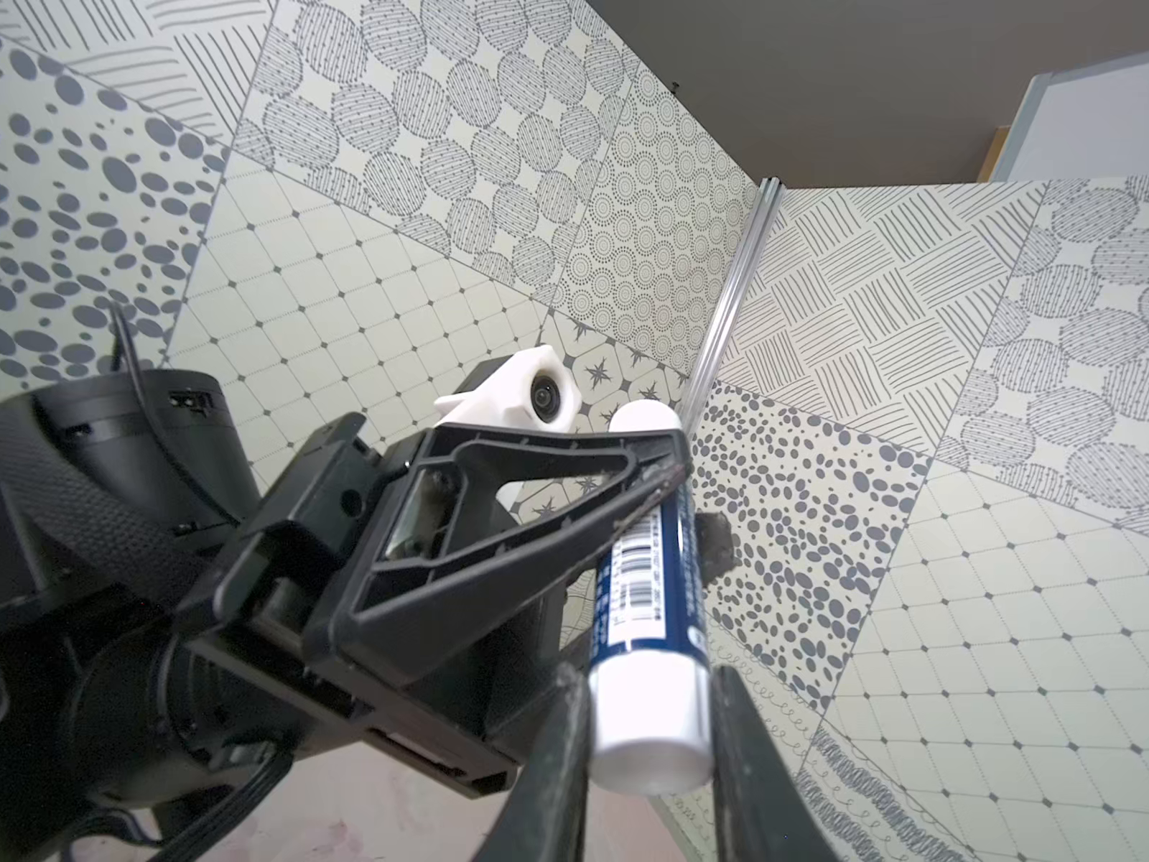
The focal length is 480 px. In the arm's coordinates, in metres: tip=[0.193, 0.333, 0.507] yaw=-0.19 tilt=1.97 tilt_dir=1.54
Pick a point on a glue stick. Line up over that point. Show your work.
Glue stick: at (647, 680)
Where the gripper would land: (646, 697)
Offset right in the picture ~ -0.003 m
Offset up in the picture ~ -0.011 m, ignoring height (the point only appears above the landing spot because of the viewpoint)
Picture right, in the arm's axes = (cos(yaw), sin(yaw)) = (cos(-0.19), sin(-0.19)) = (0.982, -0.189)
Picture up, in the arm's axes = (-sin(yaw), cos(yaw)) = (0.189, 0.982)
Move = offset right * picture right + offset up * picture up = -0.003 * (0.982, -0.189) + (-0.011) * (0.189, 0.982) = (-0.005, -0.010) m
Goal = tip + move = (0.193, 0.333) + (-0.005, -0.010) = (0.188, 0.323) m
Distance to move = sqrt((-0.005)**2 + (-0.010)**2) = 0.011 m
Already lined up (within 0.02 m)? 0.011 < 0.02, so yes
